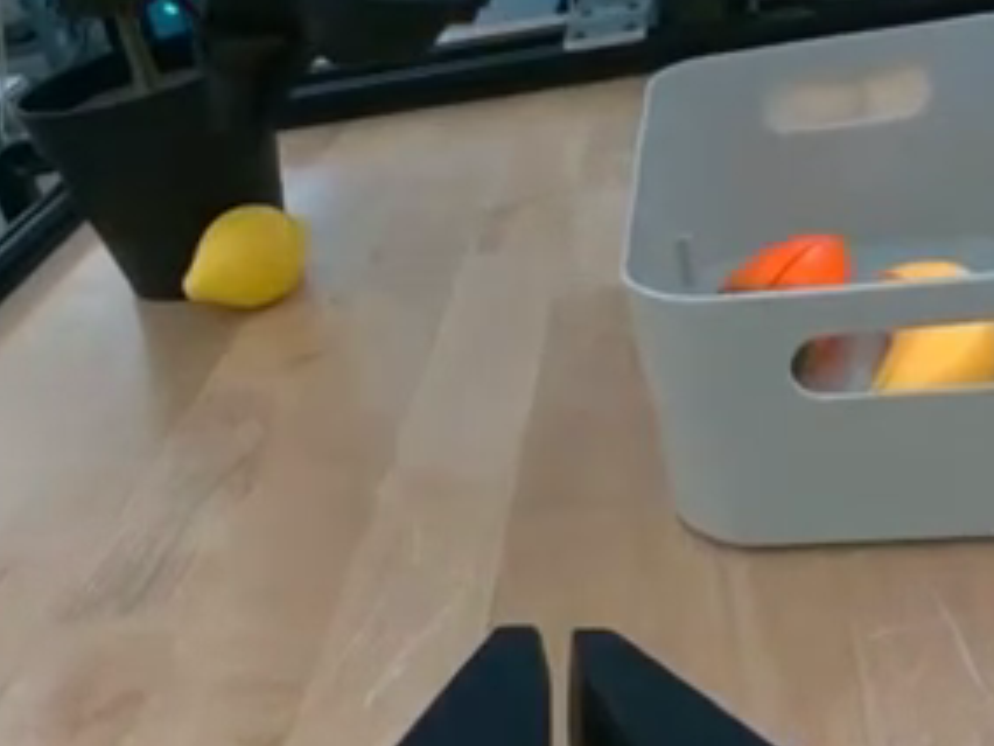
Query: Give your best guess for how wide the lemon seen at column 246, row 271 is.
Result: Maybe 1.9 inches.
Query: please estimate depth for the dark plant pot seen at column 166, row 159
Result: I'd say 19.7 inches.
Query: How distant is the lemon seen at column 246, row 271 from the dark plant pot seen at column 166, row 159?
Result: Best guess: 2.4 inches.
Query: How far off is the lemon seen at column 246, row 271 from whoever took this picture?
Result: 19.7 inches, roughly.
